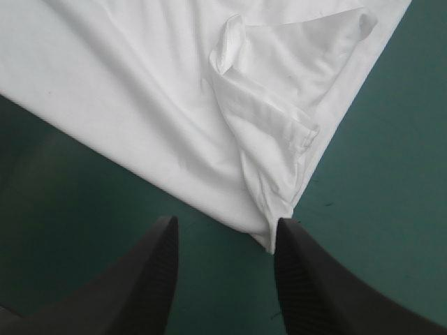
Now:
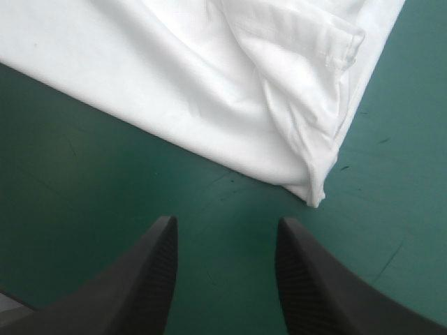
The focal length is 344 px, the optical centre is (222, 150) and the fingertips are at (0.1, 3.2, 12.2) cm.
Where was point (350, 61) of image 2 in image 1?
[307, 147]
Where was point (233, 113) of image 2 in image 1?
[214, 171]
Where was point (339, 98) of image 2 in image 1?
[296, 174]
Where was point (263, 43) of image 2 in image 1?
[243, 122]
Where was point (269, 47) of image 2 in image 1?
[248, 126]
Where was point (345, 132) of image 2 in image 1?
[300, 195]
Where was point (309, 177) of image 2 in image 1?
[269, 231]
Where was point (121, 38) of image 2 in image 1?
[127, 97]
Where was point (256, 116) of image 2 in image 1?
[232, 176]
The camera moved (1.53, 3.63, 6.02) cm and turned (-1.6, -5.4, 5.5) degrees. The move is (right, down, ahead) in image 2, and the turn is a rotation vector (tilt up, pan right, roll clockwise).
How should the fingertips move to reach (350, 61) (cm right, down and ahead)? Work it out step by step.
Match in image 1: (307, 147)
Lens distortion: small
Corrected for the turn = (307, 147) rotated by (1.6, 5.4, -5.5) degrees = (341, 127)
Shift in y = 127 - 61 = 66 px
Pixels from centre = 127 - 150 = -23 px
Depth = (focal length · move down - pixels from centre · move ahead) / shift = (344 · 3.63 - (-23) · 6.02) / 66 = (1248.72 - (-138.46)) / 66 = 1387.18 / 66 = 21.0 cm
Right of the camera = (x - centre x) · depth / focal length = (350 - 222) · 21.0 / 344 = 7.8 cm
Down from the camera = (y - centre y) · depth / focal length = (61 - 150) · 21.0 / 344 = -5.4 cm
From the fingertips = (right, down, depth) - fingertips = (7.8, -5.4, 21.0) - (0.1, 3.2, 12.2) = (7.7, -8.6, 8.8) cm
Would closing now pinch that exact spot? no
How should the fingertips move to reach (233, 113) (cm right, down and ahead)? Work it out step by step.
Match in image 1: (214, 171)
Lens distortion: small
Corrected for the turn = (214, 171) rotated by (1.6, 5.4, -5.5) degrees = (248, 161)
Shift in y = 161 - 113 = 48 px
Pixels from centre = 161 - 150 = 11 px
Depth = (focal length · move down - pixels from centre · move ahead) / shift = (344 · 3.63 - 11 · 6.02) / 48 = (1248.72 - 66.22) / 48 = 1182.5 / 48 = 24.6 cm
Right of the camera = (x - centre x) · depth / focal length = (233 - 222) · 24.6 / 344 = 0.8 cm
Down from the camera = (y - centre y) · depth / focal length = (113 - 150) · 24.6 / 344 = -2.6 cm
From the fingertips = (right, down, depth) - fingertips = (0.8, -2.6, 24.6) - (0.1, 3.2, 12.2) = (0.7, -5.8, 12.4) cm
Would closing now pinch that exact spot? no
